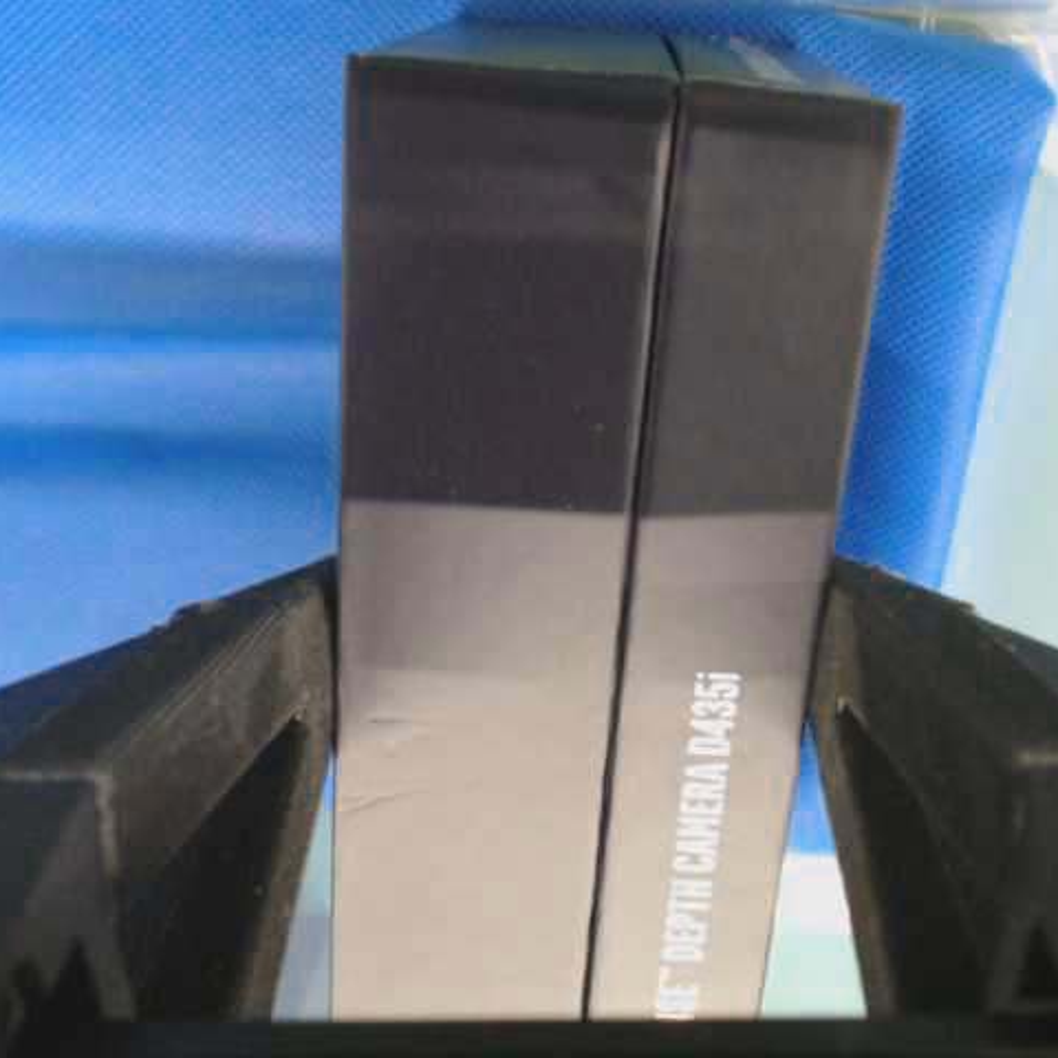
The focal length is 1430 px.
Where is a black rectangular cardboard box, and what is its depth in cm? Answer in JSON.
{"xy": [611, 554], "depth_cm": 14.1}
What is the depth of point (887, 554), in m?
0.235
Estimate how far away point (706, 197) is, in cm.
12.6
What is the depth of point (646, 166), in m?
0.124
